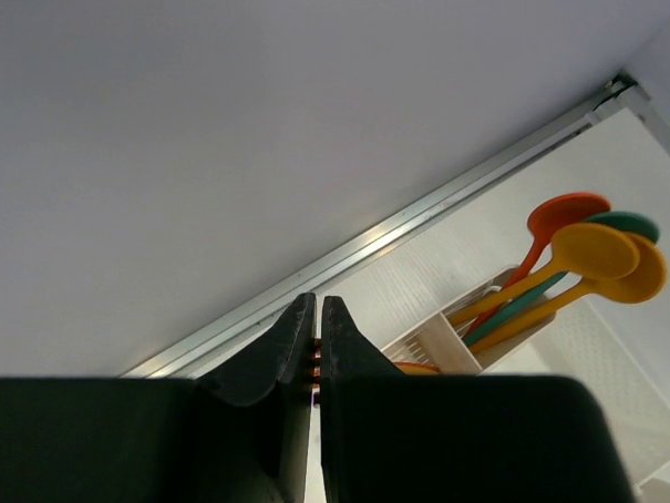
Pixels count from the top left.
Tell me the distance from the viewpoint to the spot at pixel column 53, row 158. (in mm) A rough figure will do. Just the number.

155

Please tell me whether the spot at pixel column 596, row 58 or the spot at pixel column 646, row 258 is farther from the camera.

spot at pixel column 596, row 58

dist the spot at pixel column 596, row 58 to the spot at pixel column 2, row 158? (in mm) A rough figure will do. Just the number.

443

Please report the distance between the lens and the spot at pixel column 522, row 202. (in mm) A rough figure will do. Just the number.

427

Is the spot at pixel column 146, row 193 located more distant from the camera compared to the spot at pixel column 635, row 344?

No

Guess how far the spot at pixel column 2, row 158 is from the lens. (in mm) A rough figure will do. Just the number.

143

